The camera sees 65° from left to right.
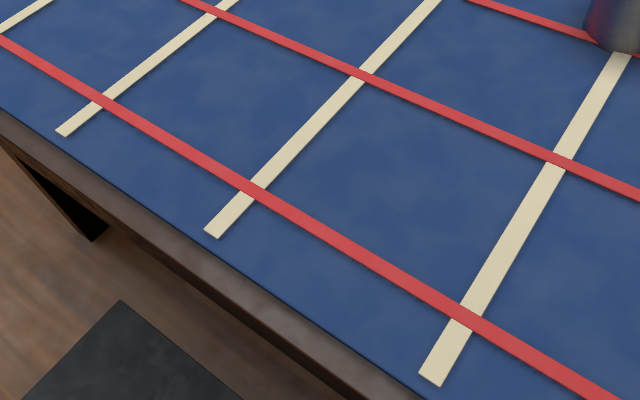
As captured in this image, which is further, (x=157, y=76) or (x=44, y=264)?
(x=44, y=264)

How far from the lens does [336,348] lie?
0.342 metres

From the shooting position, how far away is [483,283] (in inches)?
13.79

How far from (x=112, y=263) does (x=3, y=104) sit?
0.820 meters

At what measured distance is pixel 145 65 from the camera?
0.506 meters

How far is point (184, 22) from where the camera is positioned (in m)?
0.547

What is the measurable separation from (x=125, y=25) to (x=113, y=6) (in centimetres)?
4.2

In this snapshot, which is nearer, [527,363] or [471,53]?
[527,363]

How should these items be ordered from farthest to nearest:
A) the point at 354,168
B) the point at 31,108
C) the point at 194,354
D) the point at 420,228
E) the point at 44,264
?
the point at 44,264
the point at 194,354
the point at 31,108
the point at 354,168
the point at 420,228

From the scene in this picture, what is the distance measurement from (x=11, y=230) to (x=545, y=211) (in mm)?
1360

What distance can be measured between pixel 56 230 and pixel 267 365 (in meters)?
0.678

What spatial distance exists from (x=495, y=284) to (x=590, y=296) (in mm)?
63

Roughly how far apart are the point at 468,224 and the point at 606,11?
0.250 meters

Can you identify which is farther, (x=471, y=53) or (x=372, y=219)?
(x=471, y=53)

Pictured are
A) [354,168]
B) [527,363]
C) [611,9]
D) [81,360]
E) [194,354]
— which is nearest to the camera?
[527,363]

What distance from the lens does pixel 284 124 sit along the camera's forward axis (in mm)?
452

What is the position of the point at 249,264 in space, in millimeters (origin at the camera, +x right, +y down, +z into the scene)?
(-52, 48, 374)

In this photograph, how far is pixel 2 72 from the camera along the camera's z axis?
1.705 ft

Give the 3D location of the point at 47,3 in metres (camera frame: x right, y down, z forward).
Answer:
(-0.314, -0.226, 0.580)

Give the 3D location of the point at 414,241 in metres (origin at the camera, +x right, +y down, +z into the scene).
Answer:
(0.070, 0.031, 0.376)

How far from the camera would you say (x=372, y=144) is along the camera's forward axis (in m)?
0.432

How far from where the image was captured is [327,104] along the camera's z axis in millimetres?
458

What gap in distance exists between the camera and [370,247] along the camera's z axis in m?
0.376
